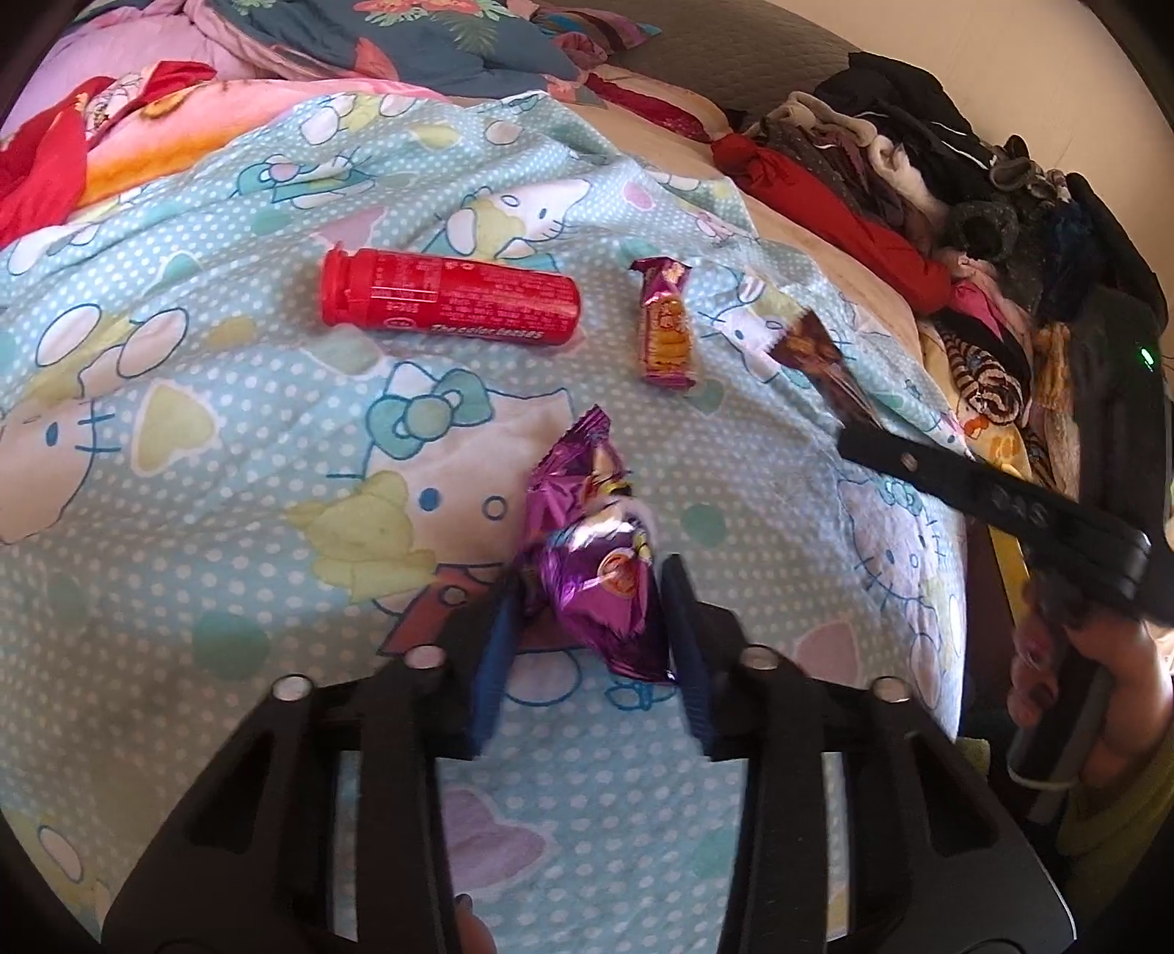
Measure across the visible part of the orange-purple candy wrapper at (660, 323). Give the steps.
Physical size ≈ 2.3 cm
Endpoints: (639, 324), (689, 322)
Apparent size = √((689 − 639)² + (324 − 322)²) = 50 px
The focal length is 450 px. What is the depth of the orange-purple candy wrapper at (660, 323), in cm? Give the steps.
Depth = focal length × physical size ÷ apparent size = 450 × 2.3 ÷ 50 = 20.7 cm
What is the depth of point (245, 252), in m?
0.14
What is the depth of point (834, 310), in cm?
30.9
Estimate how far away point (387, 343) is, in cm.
13.6
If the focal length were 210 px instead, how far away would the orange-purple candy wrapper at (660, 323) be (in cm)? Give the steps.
Depth = focal length × physical size ÷ apparent size = 210 × 2.3 ÷ 50 = 9.7 cm
